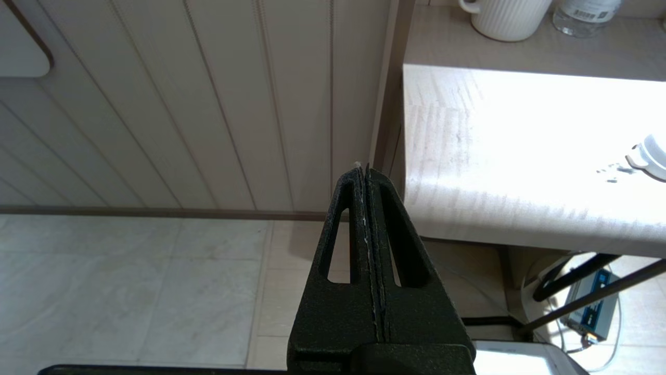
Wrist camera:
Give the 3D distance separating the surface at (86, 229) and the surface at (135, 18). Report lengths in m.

0.735

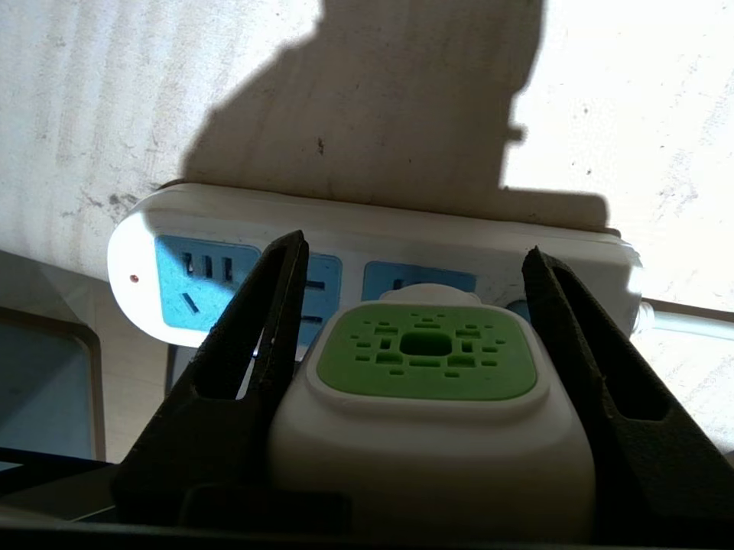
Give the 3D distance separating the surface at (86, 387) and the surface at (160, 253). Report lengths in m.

1.241

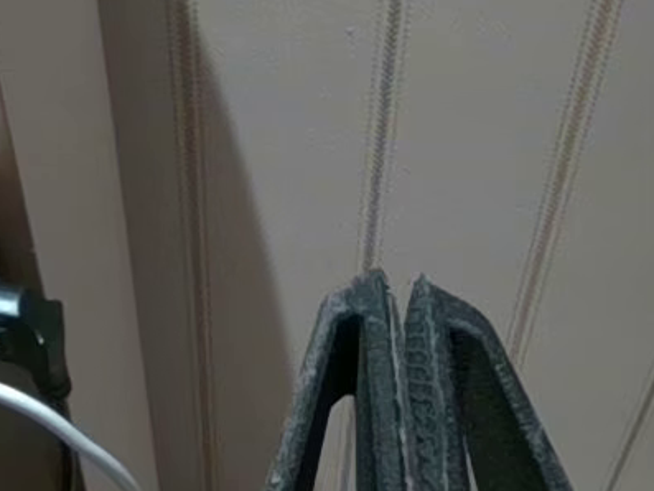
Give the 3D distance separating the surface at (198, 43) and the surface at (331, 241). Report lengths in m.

0.177

